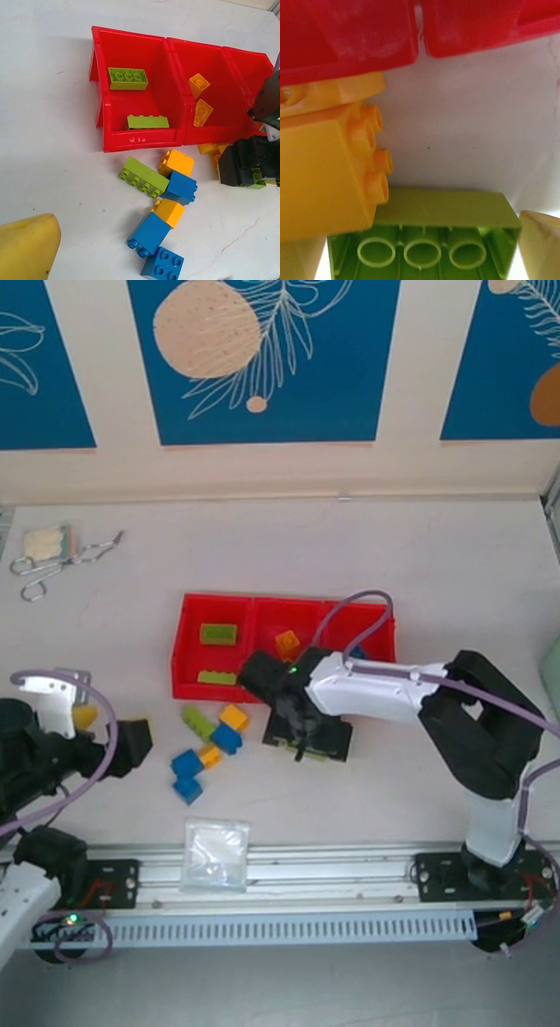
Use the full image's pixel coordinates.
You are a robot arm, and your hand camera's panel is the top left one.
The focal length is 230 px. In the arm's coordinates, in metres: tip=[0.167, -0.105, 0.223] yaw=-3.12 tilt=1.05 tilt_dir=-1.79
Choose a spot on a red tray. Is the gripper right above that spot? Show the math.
Red tray: at (137, 140)
Where the gripper would land: (101, 261)
Gap right in the image ≈ 0.021 m
Gap up in the image ≈ 0.145 m
Image right, in the arm's axes = (cos(yaw), sin(yaw)) = (cos(-3.12), sin(-3.12)) = (-1.000, -0.022)
Image up, in the arm's axes = (-sin(yaw), cos(yaw)) = (0.022, -1.000)
Move = gap right × image right + gap up × image up = 0.021 × (-1.000, -0.022) + 0.145 × (0.022, -1.000) = (-0.018, -0.145) m
New position = tip + move = (0.167, -0.105) + (-0.018, -0.145) = (0.149, -0.250) m
Distance to move = √((-0.018)² + (-0.145)²) = 0.146 m
Lined up (within 0.02 m)? 0.146 ≥ 0.02, so no
